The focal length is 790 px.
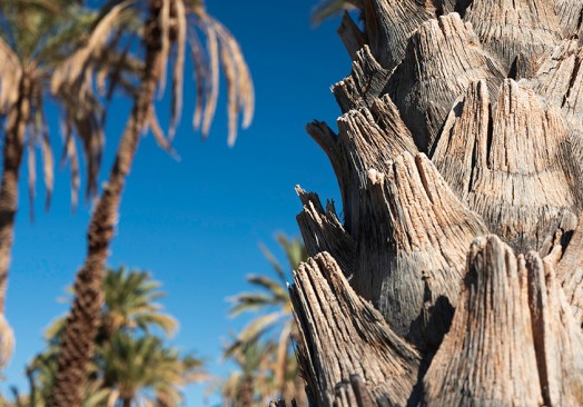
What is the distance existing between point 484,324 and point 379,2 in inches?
34.5

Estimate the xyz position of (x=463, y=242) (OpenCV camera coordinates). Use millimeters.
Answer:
(303, 68, 1404)

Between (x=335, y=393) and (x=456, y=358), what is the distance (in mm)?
199

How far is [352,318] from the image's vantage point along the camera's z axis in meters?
1.37

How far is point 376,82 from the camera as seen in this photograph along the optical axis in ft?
5.77

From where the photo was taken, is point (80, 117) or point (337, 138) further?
point (80, 117)

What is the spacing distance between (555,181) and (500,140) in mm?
130

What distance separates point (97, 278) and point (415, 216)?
50.9 feet

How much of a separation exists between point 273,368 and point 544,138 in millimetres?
27333

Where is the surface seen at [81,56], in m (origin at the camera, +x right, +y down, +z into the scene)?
(-4.60, -3.23, 16.94)

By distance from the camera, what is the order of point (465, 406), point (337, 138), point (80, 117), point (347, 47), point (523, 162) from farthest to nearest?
point (80, 117), point (347, 47), point (337, 138), point (523, 162), point (465, 406)

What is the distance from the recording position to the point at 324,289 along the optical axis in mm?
1396

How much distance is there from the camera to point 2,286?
19.4 metres

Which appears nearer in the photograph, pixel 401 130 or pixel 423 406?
pixel 423 406

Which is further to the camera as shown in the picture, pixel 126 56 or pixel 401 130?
pixel 126 56

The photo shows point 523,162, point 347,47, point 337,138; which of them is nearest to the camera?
point 523,162

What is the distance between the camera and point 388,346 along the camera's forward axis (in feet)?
4.45

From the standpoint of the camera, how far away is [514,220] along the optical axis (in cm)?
146

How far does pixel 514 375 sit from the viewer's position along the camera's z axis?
49.1 inches

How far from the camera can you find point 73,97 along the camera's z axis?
20.4 metres

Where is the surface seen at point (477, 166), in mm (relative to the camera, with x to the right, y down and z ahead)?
(351, -71, 1485)

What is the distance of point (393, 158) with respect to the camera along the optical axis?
59.6 inches

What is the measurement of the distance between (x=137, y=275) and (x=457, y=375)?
2966cm
